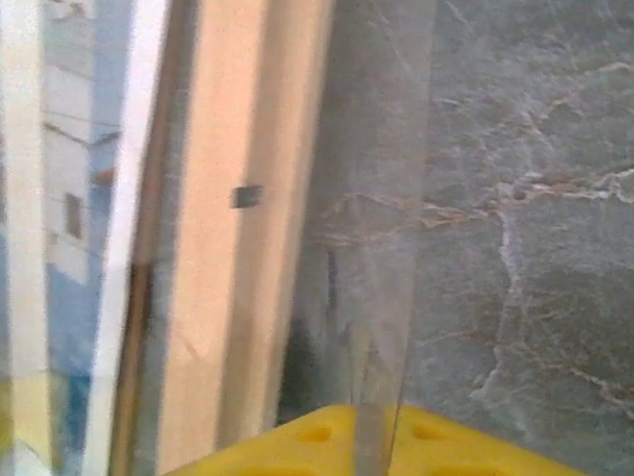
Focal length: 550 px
(1) Between the surface at x=57, y=51 and the frame rail at x=234, y=200, what's closest to the camera?
Solution: the frame rail at x=234, y=200
(2) I want to know how far the surface at x=452, y=66 is from the camera. (Unit: m)
Solution: 0.108 m
(3) How far back from the lens is the surface at x=430, y=223, in m?
Solution: 0.115 m
